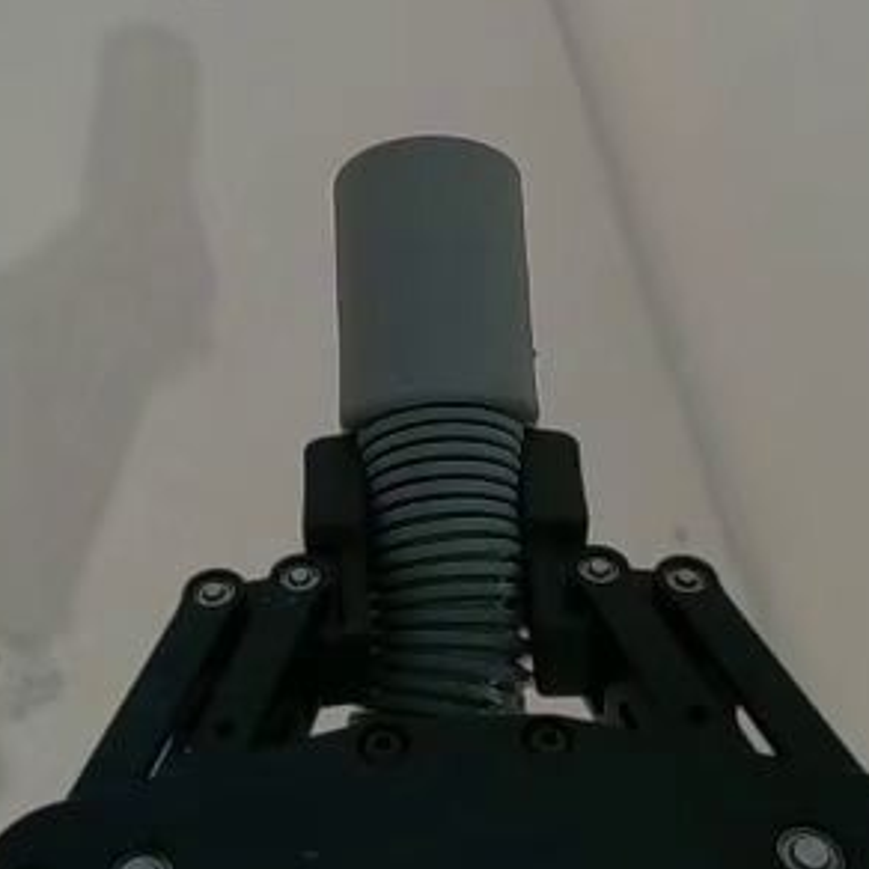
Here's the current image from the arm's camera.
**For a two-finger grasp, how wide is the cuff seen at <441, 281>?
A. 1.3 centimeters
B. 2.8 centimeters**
B. 2.8 centimeters

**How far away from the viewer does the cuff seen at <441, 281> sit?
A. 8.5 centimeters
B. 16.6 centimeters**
B. 16.6 centimeters

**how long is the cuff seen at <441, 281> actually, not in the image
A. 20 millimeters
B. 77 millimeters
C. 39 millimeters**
C. 39 millimeters

